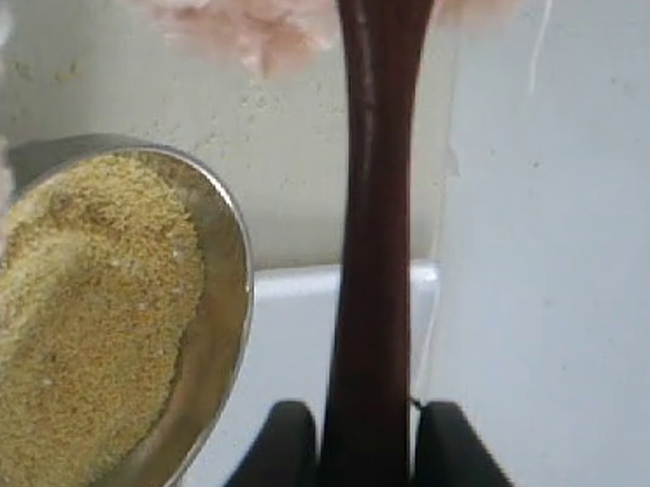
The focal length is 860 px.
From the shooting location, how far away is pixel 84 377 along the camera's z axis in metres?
0.306

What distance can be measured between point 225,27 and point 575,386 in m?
0.510

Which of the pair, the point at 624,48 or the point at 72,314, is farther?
the point at 624,48

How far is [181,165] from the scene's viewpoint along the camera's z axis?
11.37 inches

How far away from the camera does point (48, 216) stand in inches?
10.79

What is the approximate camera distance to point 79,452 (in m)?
0.302

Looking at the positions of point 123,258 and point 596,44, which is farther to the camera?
point 596,44

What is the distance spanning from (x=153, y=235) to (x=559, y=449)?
1.406 ft

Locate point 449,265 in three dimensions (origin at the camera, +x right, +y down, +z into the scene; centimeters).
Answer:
(9.4, 1.7, 64.9)

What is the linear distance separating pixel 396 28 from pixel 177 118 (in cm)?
27.1

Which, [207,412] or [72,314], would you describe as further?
[207,412]

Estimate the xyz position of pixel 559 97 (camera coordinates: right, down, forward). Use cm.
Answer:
(15.4, -9.6, 55.8)

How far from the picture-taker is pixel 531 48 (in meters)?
0.560

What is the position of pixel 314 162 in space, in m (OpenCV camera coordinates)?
(-0.006, -0.045, 0.474)

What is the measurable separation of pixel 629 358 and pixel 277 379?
25.1 cm

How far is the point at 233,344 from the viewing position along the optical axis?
1.080 feet

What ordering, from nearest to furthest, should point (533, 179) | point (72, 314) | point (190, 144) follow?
point (72, 314), point (190, 144), point (533, 179)

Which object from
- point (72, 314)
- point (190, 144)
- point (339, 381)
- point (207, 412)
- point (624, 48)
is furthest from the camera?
point (624, 48)

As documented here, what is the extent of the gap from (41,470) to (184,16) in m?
0.185

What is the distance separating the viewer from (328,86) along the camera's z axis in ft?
1.543

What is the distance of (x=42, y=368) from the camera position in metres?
0.297

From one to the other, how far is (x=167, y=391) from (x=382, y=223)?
0.240 metres

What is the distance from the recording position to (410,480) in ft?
0.336
